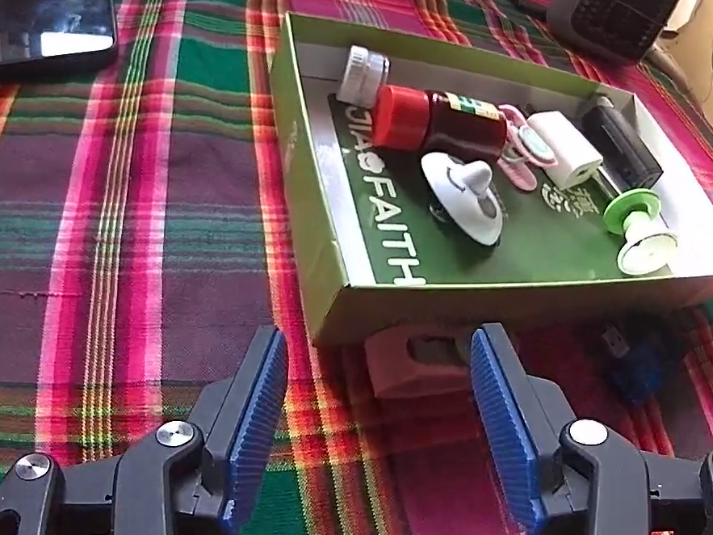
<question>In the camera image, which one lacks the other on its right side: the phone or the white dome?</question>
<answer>the white dome</answer>
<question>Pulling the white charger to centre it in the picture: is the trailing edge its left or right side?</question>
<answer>right</answer>
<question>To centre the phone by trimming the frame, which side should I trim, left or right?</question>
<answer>right</answer>
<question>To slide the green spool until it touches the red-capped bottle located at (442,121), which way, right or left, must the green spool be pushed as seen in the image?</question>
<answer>left</answer>
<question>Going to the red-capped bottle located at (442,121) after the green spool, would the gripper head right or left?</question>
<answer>left</answer>
